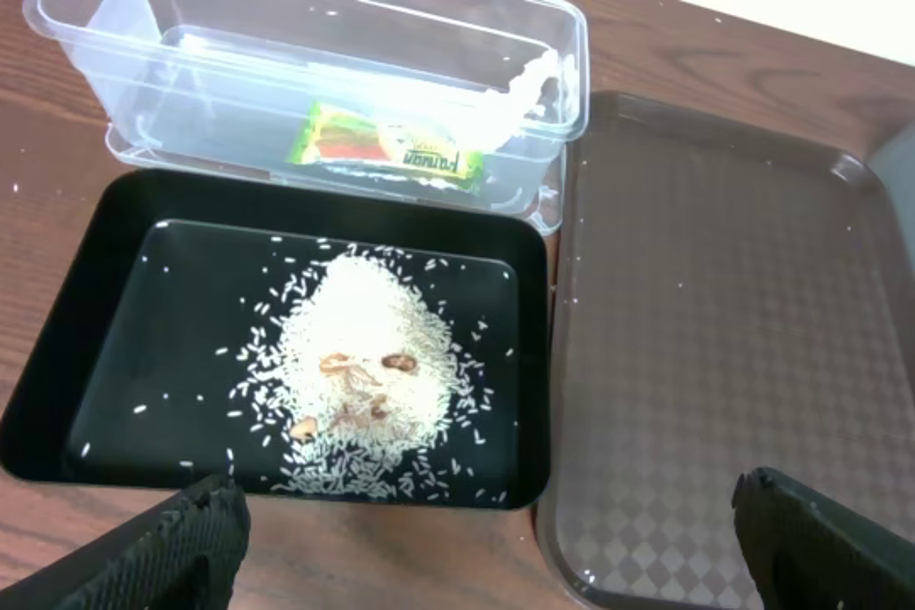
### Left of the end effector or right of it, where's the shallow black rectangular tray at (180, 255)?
Left

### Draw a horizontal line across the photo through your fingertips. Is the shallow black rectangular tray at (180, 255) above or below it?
Above

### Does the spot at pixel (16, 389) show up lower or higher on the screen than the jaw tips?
Higher

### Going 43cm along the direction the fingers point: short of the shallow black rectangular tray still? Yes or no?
No

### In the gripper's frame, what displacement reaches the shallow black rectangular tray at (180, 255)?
19.9cm to the left, then 5.4cm down, then 26.2cm forward

